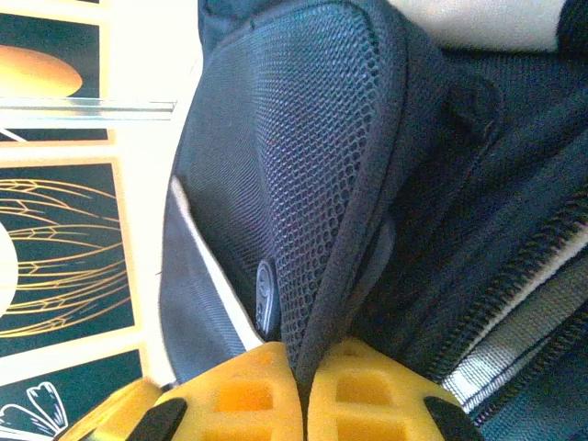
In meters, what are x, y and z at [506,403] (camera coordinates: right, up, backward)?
(0.049, -0.041, -0.082)

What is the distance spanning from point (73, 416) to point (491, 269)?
0.741 m

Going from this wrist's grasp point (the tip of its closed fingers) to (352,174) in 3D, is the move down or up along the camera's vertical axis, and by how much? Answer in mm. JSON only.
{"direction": "up", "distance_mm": 45}

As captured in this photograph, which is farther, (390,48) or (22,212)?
(22,212)

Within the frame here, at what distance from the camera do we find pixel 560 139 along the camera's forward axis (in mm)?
76

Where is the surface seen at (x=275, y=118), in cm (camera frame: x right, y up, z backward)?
(-0.5, 2.8, -9.6)

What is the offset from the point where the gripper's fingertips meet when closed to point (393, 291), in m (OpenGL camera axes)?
(0.023, 0.018, 0.004)

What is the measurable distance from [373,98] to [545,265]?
1.91 inches

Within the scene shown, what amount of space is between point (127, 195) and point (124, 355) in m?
0.291

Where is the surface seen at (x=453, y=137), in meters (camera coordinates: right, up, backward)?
(0.037, 0.020, -0.084)

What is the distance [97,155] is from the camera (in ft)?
2.173

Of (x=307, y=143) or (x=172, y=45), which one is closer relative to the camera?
(x=307, y=143)

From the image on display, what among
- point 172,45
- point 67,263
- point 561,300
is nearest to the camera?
point 561,300

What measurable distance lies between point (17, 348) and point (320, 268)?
70.5 cm

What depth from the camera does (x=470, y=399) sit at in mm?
83

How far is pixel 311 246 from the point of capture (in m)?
0.078

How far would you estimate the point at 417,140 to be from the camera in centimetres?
7.6

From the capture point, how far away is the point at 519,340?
0.254ft

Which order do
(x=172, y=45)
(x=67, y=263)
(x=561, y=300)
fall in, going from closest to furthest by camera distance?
(x=561, y=300), (x=172, y=45), (x=67, y=263)

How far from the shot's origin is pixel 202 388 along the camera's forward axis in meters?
0.066

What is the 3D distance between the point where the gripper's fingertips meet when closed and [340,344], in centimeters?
1.4

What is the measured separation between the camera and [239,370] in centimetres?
7.3

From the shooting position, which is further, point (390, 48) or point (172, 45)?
point (172, 45)

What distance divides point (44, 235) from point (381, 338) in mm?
688

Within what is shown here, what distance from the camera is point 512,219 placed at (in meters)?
0.076

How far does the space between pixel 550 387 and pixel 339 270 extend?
0.178 ft

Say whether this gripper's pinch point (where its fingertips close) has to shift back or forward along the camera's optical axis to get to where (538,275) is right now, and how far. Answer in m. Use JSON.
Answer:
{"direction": "back", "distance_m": 0.020}
